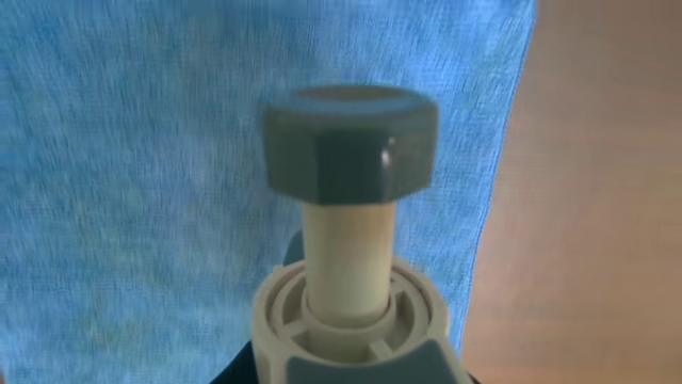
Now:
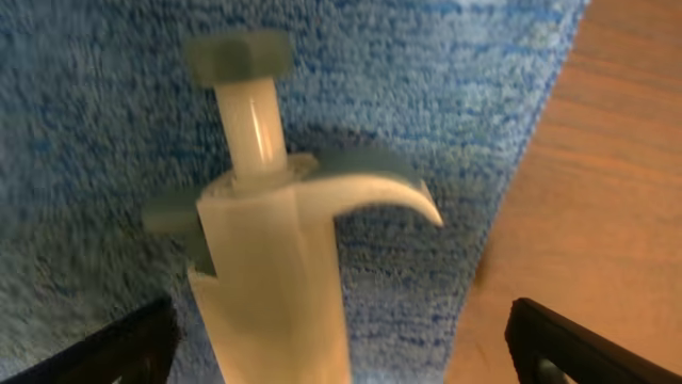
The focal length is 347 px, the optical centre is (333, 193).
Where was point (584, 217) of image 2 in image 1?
[556, 112]
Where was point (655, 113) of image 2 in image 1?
[585, 51]
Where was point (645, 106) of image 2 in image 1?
[577, 47]
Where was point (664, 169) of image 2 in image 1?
[599, 82]
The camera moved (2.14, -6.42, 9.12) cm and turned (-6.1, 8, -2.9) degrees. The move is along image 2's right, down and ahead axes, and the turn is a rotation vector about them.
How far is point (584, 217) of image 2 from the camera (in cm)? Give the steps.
Match in image 1: (556, 112)
Lens distortion: small
With the camera's turn undone = (556, 112) rotated by (6.1, -8, 2.9) degrees = (502, 90)
Parallax in y = 90 - 217 = -127 px
Pixels from centre = 90 - 193 = -103 px
Depth = (focal length * move down - pixels from centre * move ahead) / parallax = (347 * (-6.42) - (-103) * 9.12) / (-127) = (-2227.74 - (-939.36)) / (-127) = -1288.38 / (-127) = 10.1 cm
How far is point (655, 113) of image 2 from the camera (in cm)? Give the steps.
Match in image 1: (585, 51)
Lens distortion: small
With the camera's turn undone = (585, 51) rotated by (6.1, -8, 2.9) degrees = (534, 32)
Parallax in x = 534 - 655 = -121 px
Pixels from centre = 534 - 333 = 201 px
Depth = (focal length * move right - pixels from centre * move ahead) / parallax = (347 * 2.14 - 201 * 9.12) / (-121) = (742.58 - 1833.12) / (-121) = -1090.54 / (-121) = 9.0 cm
